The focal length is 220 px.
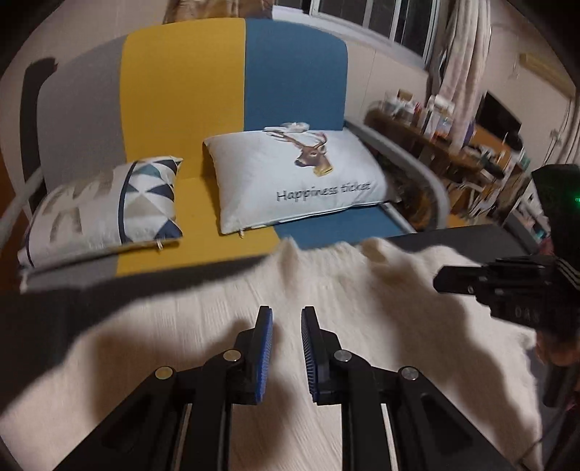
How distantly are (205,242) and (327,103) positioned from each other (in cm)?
59.8

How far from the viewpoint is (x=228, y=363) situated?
73 mm

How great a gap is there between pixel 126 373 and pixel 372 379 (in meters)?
0.154

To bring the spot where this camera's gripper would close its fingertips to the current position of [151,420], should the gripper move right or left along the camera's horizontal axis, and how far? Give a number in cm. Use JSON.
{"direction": "left", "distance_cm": 3.9}

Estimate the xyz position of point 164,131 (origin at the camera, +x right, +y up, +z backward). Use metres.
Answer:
(-0.360, 0.355, -0.516)

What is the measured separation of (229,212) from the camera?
0.459 m

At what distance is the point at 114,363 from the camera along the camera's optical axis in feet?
0.364

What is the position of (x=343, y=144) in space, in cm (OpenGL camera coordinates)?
(15.5, 29.0, -53.5)

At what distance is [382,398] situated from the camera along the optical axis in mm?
63

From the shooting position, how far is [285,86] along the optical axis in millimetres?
544

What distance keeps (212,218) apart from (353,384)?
45.4 centimetres

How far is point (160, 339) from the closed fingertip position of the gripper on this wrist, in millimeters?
95

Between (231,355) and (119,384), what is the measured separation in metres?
0.112

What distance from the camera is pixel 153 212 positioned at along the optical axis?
1.242 feet

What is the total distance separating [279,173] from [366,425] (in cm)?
48.8

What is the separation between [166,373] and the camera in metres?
0.064

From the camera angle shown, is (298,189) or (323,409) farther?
(298,189)

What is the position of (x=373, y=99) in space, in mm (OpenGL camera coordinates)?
(456, 796, -896)

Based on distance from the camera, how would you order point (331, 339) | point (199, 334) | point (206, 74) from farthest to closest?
point (206, 74)
point (199, 334)
point (331, 339)

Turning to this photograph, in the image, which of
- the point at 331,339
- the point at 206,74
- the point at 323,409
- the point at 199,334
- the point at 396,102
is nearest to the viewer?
the point at 331,339

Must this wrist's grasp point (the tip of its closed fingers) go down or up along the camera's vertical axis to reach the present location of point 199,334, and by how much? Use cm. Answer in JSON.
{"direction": "down", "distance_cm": 2.4}

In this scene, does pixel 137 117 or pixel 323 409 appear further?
pixel 137 117

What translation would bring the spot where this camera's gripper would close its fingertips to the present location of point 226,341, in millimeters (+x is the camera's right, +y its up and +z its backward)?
(-41, -27, -10)

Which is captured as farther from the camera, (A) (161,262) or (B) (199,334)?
(A) (161,262)

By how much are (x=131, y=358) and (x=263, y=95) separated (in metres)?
0.694

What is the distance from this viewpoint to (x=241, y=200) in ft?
1.520

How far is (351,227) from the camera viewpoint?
0.483 m
